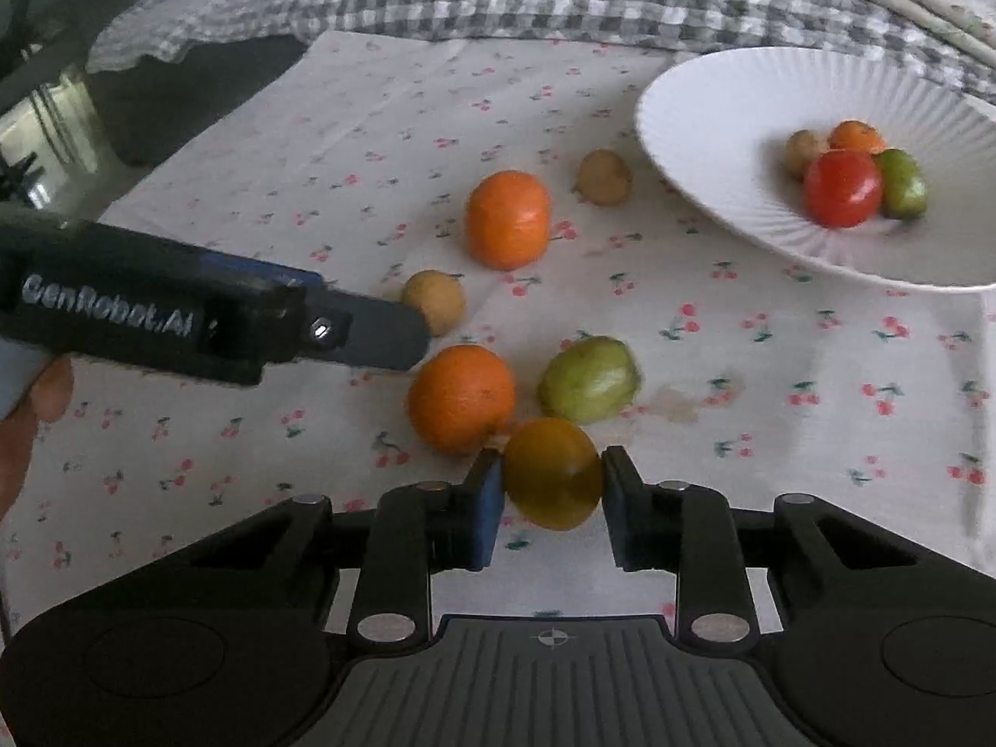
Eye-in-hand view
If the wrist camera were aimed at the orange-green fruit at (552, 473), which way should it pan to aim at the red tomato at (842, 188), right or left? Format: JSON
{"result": "right"}

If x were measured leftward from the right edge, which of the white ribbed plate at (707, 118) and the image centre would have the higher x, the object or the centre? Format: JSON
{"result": "the centre"}

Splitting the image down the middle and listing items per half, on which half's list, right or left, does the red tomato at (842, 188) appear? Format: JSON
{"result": "right"}

